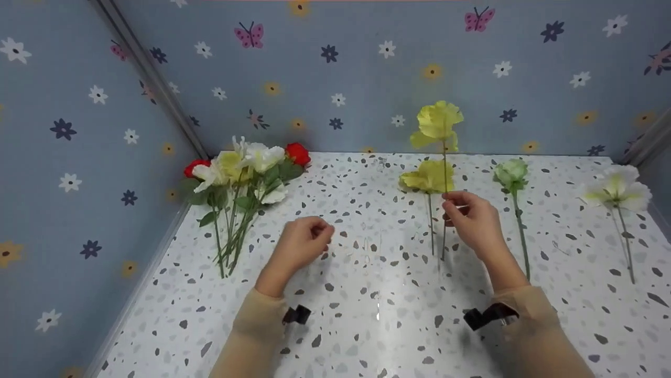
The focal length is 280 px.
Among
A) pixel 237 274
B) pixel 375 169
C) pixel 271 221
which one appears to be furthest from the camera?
pixel 375 169

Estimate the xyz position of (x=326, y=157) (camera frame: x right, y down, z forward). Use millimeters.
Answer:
(-48, -102, 808)

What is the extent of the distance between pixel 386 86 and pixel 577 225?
1.736 feet

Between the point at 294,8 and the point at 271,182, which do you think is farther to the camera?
the point at 271,182

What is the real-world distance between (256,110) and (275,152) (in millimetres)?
140

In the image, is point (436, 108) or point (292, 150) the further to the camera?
point (292, 150)

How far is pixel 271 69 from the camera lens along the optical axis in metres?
0.65

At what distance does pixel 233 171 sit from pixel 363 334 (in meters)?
0.52

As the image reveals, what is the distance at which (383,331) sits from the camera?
0.51 meters

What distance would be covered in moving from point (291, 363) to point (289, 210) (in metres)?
0.34

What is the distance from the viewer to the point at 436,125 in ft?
1.84

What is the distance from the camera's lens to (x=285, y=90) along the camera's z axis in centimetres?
69.0

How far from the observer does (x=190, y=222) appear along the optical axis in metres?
0.71

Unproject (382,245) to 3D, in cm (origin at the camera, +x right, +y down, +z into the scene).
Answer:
(8.8, 11.8, 62.1)

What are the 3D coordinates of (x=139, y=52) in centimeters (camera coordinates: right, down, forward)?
(-46.2, -31.8, 62.6)

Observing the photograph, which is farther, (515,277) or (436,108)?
(436,108)

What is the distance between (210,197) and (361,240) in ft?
1.36

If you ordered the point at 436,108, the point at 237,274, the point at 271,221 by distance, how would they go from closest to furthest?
the point at 436,108, the point at 237,274, the point at 271,221

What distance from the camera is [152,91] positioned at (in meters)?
0.69

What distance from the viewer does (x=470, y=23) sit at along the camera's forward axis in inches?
21.00

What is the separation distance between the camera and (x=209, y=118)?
30.85 inches

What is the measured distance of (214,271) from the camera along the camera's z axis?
2.018ft

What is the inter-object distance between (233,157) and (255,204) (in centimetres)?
13.9
